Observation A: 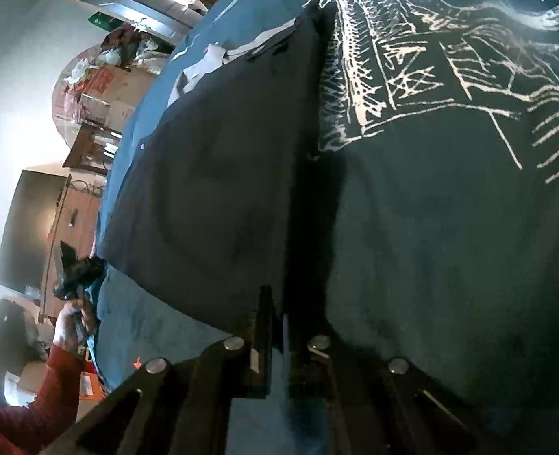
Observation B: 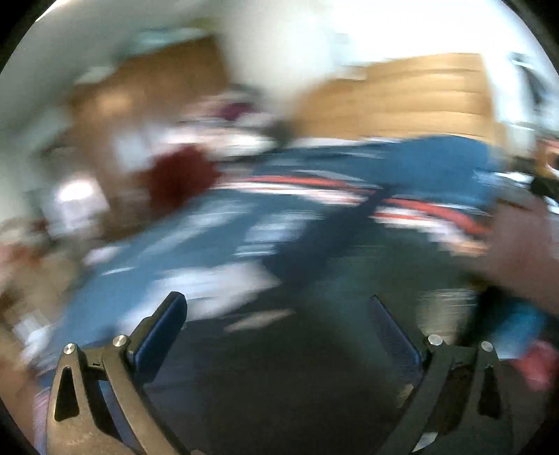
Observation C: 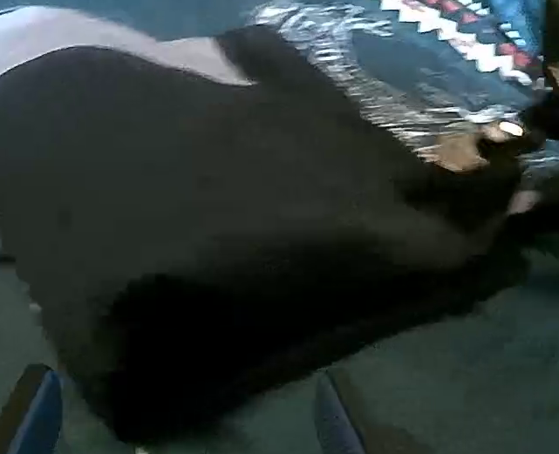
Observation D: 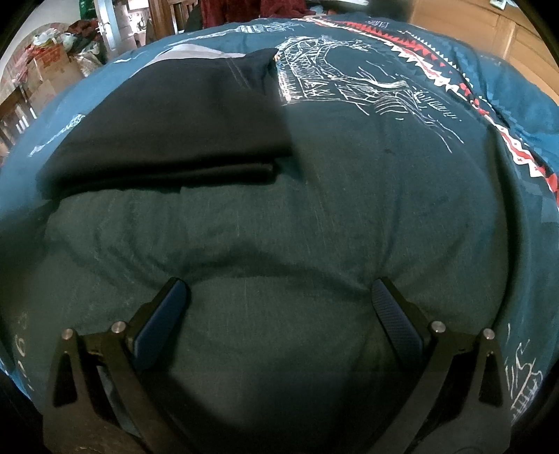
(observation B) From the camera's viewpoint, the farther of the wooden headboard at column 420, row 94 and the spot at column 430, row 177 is the wooden headboard at column 420, row 94.
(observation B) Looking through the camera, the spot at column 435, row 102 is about 66.8 cm away.
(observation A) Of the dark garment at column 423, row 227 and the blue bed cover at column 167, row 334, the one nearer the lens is the dark garment.
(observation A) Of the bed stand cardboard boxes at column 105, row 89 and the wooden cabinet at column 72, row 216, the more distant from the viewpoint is the bed stand cardboard boxes.
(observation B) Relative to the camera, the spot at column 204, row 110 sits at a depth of 167.4 cm.
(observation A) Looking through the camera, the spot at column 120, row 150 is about 77.4 cm away.
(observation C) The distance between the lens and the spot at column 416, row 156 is 37.3 cm.
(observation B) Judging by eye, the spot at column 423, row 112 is 75.8 cm from the camera.
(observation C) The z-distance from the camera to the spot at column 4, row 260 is 24.3 cm.
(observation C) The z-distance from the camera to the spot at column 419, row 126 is 44.9 cm.
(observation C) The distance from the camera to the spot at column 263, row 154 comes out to 30.9 cm.
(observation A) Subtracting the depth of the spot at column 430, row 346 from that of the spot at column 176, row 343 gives 11.9 cm.
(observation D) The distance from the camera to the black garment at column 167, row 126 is 15.0 cm.
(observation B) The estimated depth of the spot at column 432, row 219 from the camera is 51.3 cm.
